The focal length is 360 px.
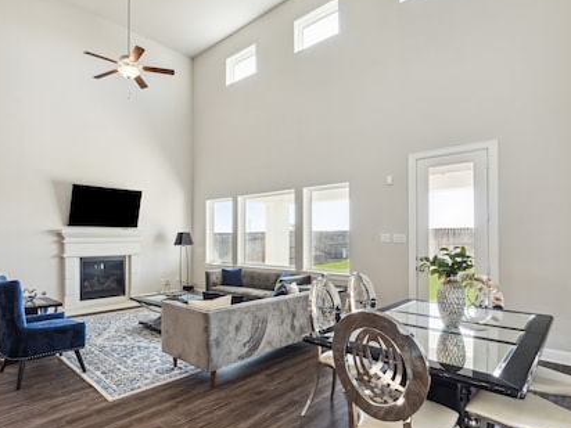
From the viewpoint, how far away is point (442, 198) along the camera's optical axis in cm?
493

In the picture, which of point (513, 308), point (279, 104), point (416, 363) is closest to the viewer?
point (416, 363)

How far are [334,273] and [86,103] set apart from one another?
5.36m

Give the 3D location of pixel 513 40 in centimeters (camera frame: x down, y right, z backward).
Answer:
(-189, 244, -456)

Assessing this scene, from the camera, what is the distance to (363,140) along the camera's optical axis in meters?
5.63

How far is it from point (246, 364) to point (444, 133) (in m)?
3.71

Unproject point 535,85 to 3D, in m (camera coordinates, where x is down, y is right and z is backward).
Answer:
(-1.35, 2.59, -4.42)

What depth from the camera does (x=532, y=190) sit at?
439 cm

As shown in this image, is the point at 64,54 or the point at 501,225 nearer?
the point at 501,225

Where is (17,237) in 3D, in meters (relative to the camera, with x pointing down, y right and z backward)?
(0.38, -4.35, -5.18)

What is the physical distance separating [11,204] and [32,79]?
2.15 m

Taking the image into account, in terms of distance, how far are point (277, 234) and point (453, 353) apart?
4.96 metres

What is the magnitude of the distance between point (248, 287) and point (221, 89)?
4.26 meters

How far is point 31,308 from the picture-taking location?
3657 mm

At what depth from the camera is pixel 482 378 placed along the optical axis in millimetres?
1709

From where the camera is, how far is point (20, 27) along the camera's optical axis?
5471 mm

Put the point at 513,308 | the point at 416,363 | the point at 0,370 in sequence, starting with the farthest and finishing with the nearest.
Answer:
the point at 513,308 → the point at 0,370 → the point at 416,363

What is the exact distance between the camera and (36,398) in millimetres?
2609

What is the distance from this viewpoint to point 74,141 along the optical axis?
19.8ft

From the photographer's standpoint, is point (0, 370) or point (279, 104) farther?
point (279, 104)

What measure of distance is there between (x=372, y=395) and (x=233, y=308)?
5.70 feet

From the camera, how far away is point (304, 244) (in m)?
6.29
